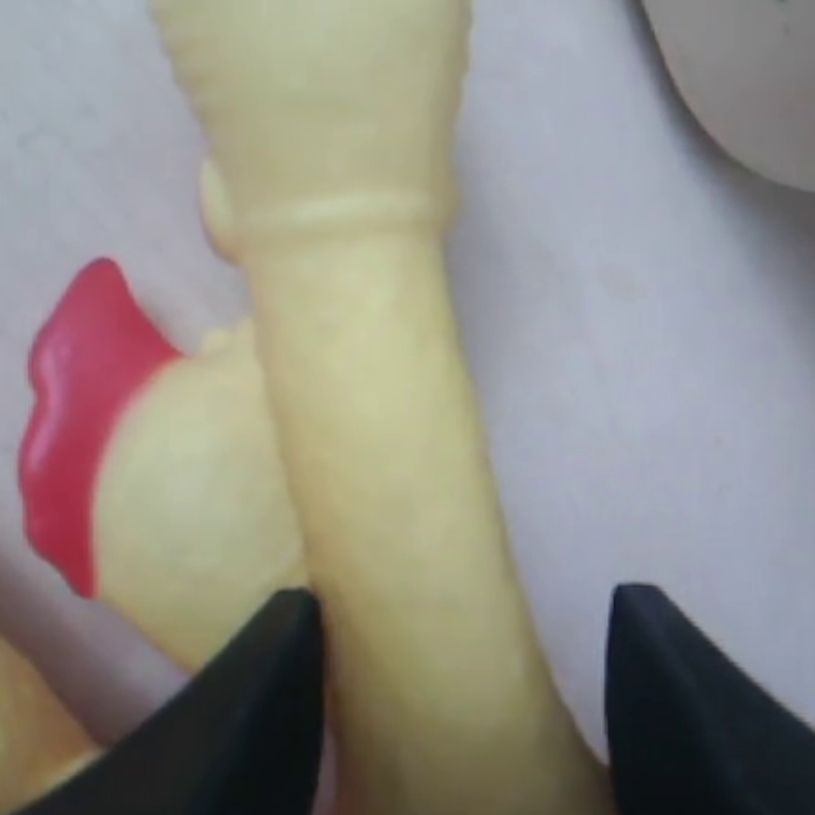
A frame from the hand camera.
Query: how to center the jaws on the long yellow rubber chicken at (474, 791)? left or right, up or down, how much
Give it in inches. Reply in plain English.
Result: Approximately 0.1 in to the right and 0.2 in down.
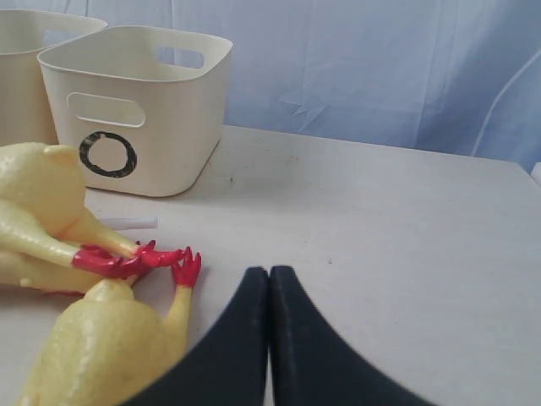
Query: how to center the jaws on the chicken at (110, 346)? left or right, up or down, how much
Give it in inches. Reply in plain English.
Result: Approximately 3.4 in to the left and 3.6 in down.
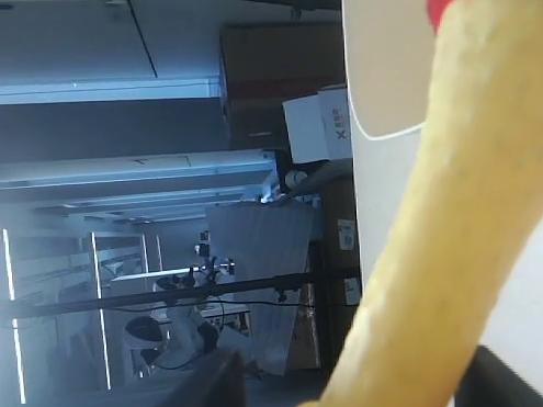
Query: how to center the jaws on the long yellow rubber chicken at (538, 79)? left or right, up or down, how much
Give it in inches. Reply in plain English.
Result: Approximately 1.3 in to the right and 2.6 in up.
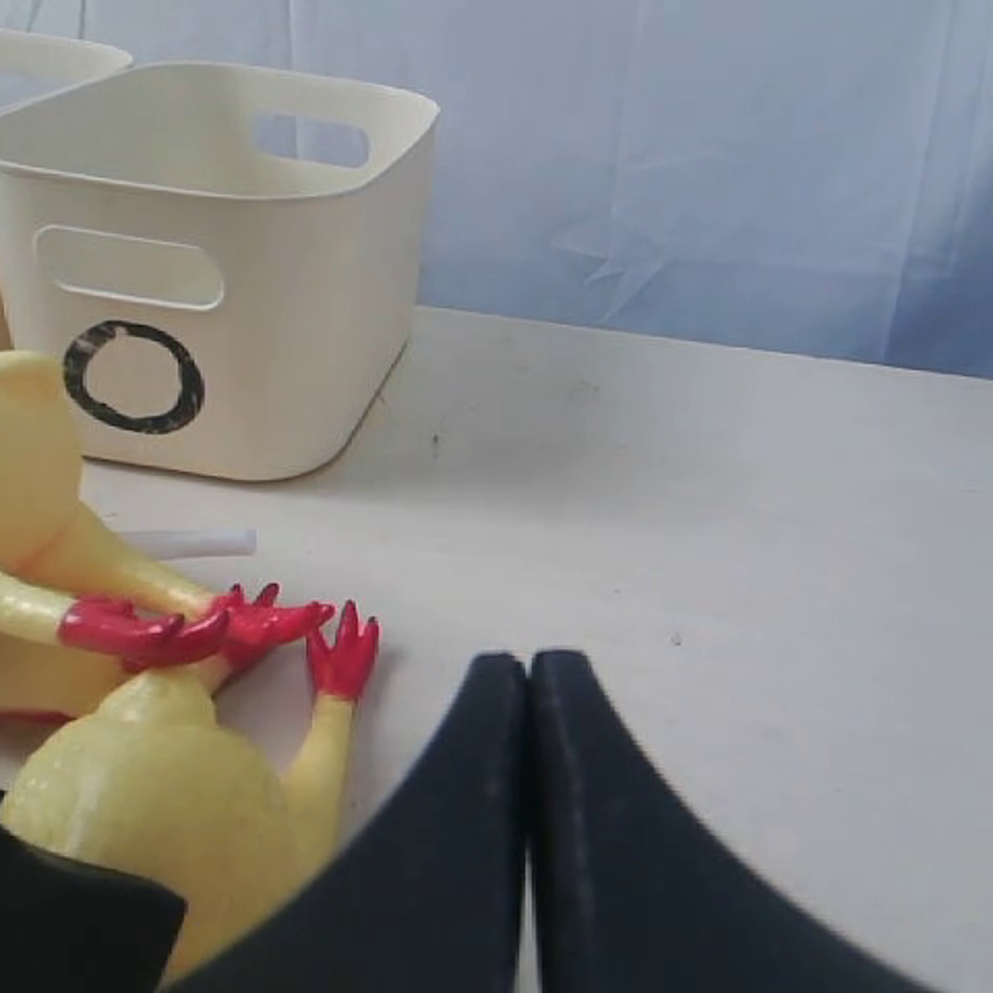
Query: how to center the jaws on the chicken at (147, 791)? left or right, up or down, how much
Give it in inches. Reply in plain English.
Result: Approximately 3.4 in to the left and 3.4 in down.
